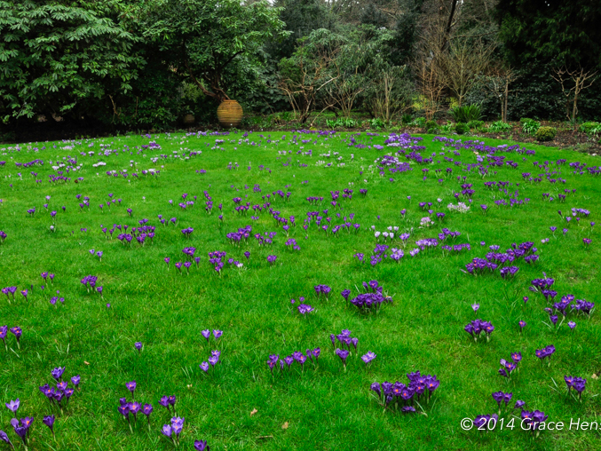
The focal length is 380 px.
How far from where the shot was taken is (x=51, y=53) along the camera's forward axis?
625 inches

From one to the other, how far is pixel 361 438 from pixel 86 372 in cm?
218

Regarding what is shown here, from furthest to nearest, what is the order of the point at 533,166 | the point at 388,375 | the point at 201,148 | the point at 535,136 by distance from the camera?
1. the point at 535,136
2. the point at 201,148
3. the point at 533,166
4. the point at 388,375

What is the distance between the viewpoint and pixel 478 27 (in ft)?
83.8

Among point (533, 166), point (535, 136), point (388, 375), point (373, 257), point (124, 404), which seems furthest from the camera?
point (535, 136)

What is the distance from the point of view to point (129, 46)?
16.7m

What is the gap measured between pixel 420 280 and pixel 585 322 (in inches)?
60.9

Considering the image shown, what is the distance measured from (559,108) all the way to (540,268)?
61.2 feet

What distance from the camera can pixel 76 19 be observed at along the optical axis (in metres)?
15.5

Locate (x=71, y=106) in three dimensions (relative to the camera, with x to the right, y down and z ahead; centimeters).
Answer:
(-983, -509, 1597)

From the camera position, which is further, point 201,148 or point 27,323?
point 201,148

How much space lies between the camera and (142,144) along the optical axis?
13290 millimetres

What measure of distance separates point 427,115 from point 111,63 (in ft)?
51.8

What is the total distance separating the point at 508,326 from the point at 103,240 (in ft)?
17.6

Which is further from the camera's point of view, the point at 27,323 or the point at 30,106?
the point at 30,106

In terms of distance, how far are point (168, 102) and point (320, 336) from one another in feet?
61.5

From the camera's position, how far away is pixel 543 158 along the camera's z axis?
437 inches

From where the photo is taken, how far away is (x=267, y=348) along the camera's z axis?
334cm

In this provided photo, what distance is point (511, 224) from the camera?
20.8ft

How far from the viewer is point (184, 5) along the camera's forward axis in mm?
18130

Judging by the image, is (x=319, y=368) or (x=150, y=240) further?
(x=150, y=240)

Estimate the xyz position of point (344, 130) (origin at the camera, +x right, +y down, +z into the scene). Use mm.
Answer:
(2141, -4580, 18376)

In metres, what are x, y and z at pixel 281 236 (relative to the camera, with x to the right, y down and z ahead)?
(-0.29, 0.17, 5.86)
